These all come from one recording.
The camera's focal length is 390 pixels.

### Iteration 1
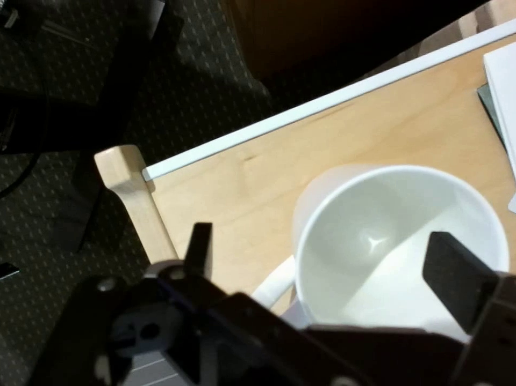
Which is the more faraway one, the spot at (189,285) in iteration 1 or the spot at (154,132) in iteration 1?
spot at (154,132) in iteration 1
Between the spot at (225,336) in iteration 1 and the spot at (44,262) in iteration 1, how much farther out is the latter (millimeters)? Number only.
920

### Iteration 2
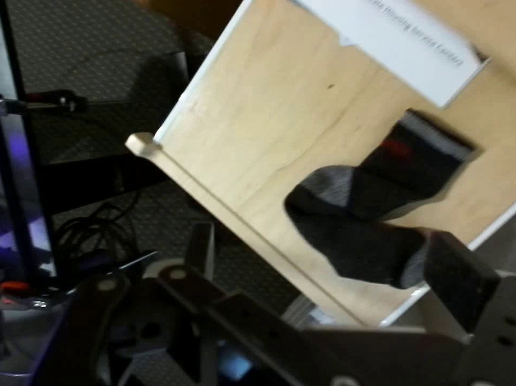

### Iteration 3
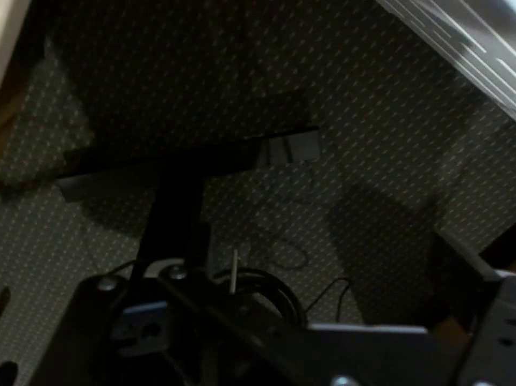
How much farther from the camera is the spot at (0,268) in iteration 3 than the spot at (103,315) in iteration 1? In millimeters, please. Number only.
1034
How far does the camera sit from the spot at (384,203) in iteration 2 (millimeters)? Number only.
397
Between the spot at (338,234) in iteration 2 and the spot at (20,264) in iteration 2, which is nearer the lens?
spot at (338,234) in iteration 2
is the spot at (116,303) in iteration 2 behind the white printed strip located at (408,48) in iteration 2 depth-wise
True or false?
false
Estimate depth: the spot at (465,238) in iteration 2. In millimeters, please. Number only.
410
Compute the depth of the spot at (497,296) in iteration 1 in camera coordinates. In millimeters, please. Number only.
108
